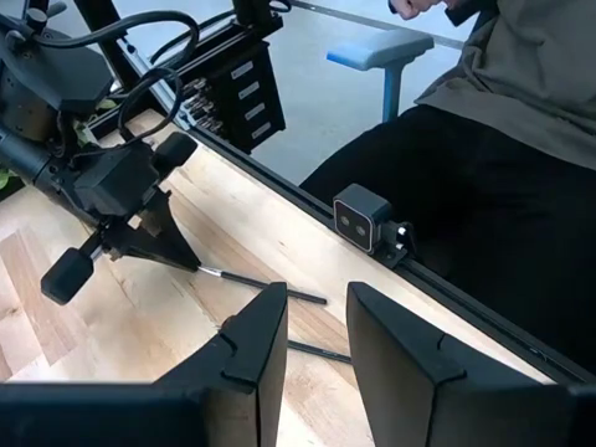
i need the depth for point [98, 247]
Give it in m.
0.340

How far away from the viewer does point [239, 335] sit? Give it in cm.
7.2

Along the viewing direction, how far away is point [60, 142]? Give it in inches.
12.7

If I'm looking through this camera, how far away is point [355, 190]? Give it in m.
0.346

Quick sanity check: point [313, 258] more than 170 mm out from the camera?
yes

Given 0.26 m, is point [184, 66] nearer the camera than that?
no

